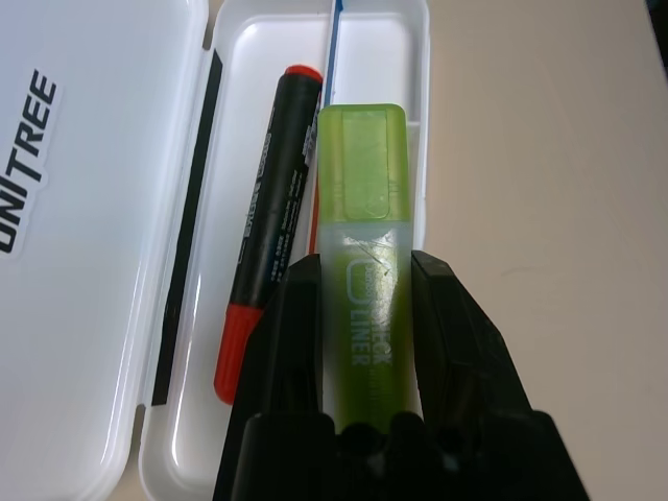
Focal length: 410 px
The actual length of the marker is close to 13 cm.
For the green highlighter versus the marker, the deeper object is the marker.
